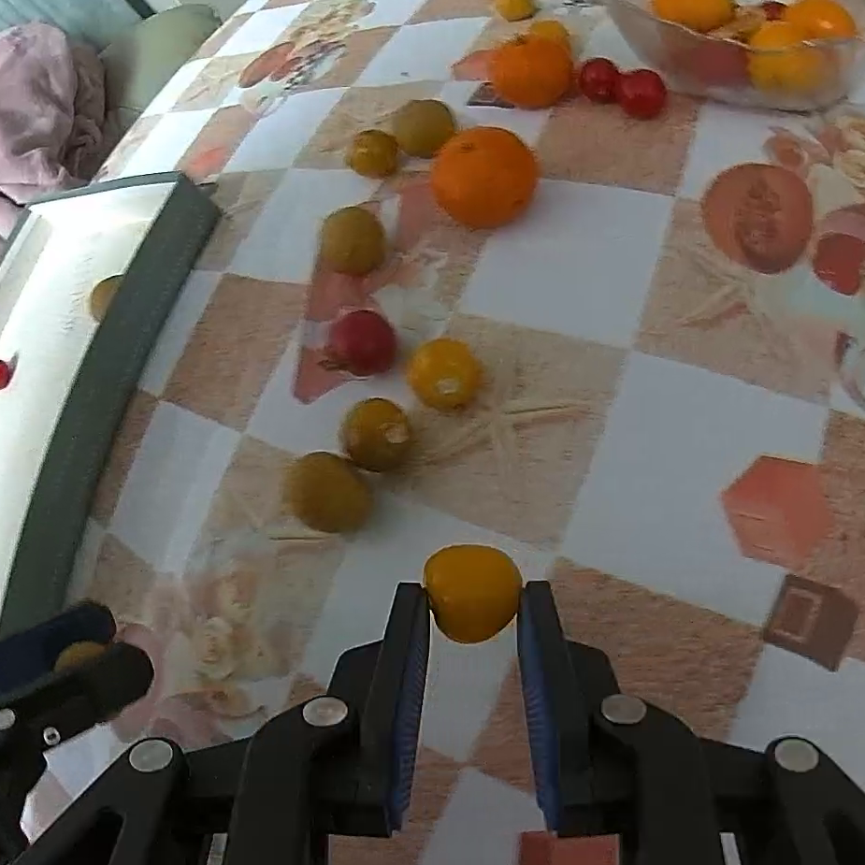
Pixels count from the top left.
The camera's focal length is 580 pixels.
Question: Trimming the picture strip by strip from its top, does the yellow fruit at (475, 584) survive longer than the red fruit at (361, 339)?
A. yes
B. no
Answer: A

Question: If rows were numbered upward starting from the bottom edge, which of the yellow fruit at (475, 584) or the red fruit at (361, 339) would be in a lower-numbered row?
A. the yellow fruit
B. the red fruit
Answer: A

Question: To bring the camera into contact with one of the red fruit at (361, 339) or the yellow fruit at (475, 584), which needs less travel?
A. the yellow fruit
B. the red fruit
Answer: A

